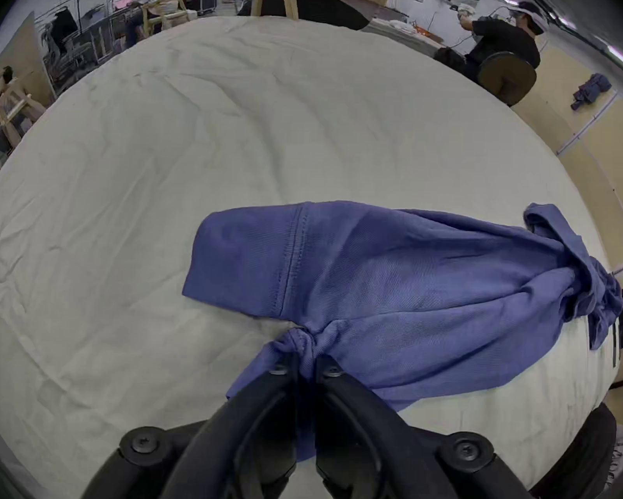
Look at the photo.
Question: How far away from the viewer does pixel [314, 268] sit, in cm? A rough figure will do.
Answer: 11

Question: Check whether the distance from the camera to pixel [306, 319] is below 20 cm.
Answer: yes

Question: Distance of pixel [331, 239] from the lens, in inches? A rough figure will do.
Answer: 4

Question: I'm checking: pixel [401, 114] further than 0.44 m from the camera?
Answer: no

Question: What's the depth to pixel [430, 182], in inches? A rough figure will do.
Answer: 7

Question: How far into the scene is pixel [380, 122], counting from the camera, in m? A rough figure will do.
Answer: 0.20

